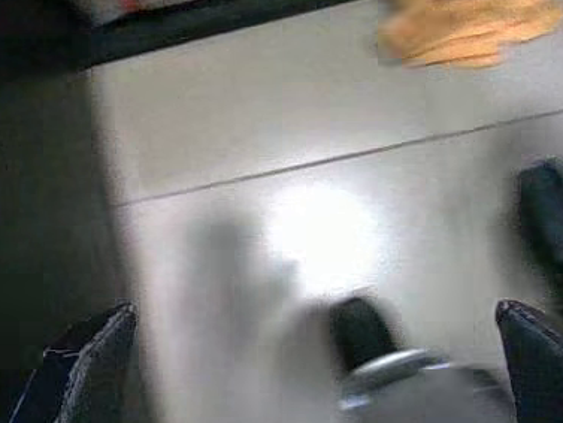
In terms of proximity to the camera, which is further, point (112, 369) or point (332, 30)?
point (332, 30)

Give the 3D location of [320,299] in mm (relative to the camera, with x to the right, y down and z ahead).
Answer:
(40, 94, 632)

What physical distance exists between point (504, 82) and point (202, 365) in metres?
0.426

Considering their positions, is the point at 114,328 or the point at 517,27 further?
the point at 517,27

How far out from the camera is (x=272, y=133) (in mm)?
636

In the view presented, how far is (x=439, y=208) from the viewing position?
63.6 cm

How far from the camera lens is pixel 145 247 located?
629mm

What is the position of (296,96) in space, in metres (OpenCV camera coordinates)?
(0.014, -0.117, 0.637)

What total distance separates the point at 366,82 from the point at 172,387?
378 millimetres

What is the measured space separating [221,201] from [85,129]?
0.507 ft

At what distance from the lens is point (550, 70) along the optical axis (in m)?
0.636

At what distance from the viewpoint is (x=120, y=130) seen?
632 millimetres

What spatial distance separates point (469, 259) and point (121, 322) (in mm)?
578

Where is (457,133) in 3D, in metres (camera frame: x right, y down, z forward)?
(0.179, -0.078, 0.637)

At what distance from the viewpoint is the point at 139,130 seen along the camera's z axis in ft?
2.073

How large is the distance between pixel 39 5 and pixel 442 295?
1.550ft

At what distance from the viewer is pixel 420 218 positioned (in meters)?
0.635

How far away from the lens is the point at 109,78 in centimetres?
63.0

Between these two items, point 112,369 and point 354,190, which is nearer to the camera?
point 112,369

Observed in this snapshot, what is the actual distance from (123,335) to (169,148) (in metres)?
0.546

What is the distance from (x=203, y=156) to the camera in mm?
633
